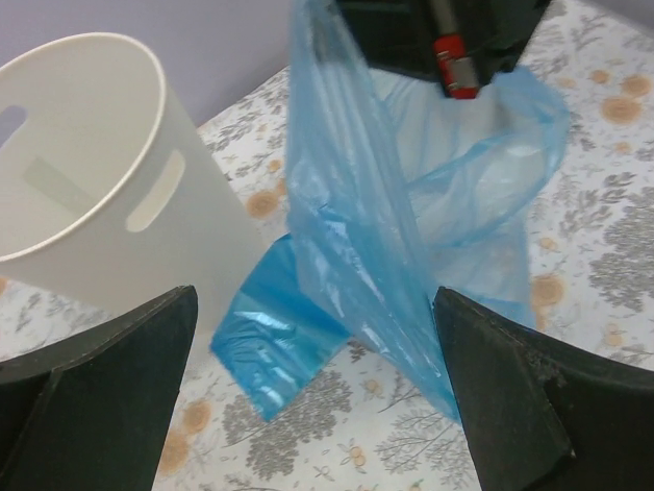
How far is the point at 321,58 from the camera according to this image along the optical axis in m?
0.17

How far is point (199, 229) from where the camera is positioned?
31.8 cm

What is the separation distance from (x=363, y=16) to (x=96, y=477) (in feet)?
0.50

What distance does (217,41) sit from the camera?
1.771 feet

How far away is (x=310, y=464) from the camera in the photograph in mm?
371

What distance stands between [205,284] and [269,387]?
0.13m

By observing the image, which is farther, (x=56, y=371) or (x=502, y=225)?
(x=502, y=225)

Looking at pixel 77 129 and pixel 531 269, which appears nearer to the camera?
pixel 77 129

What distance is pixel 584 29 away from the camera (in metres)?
0.52

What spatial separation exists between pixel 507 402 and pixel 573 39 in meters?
0.59

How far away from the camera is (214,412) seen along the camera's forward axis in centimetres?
40.9

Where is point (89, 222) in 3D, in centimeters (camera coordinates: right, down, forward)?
(-13.5, -1.3, 22.8)

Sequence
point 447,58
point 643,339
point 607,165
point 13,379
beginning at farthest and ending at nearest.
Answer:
point 607,165
point 643,339
point 447,58
point 13,379

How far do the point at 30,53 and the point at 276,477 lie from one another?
411 mm

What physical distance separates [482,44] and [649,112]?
48.4 cm

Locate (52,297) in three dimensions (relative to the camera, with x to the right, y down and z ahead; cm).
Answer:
(-35.3, 6.7, 51.4)

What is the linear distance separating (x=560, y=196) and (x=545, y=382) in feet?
1.37

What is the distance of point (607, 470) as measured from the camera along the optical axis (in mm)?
65

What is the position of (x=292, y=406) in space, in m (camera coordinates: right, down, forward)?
(-0.034, 0.157, 0.397)

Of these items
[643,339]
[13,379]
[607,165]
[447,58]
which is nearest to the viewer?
[13,379]

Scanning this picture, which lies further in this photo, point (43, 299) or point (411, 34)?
point (43, 299)

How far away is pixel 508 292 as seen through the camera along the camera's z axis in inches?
15.75

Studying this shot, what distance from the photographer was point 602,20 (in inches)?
20.68
